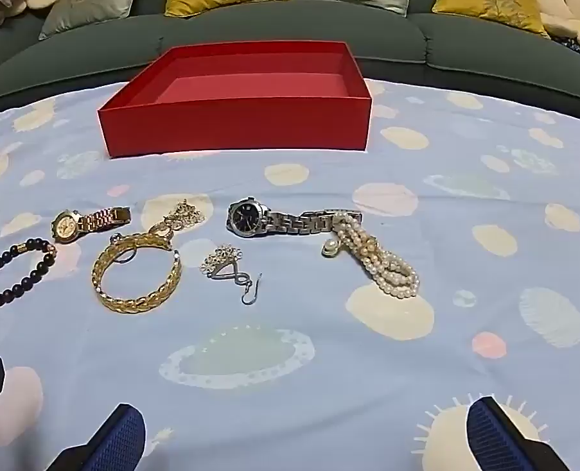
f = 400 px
Am I right that the spot at (381,226) is closer to the camera than the spot at (34,350), or not? Yes or no?

no

Estimate the camera's range to the spot at (426,45). Use m.

0.923

How far off is the spot at (496,437) from whoever took this picture in m?

0.082

Where along the depth axis is the spot at (194,78), counting from the camera in m?

0.516

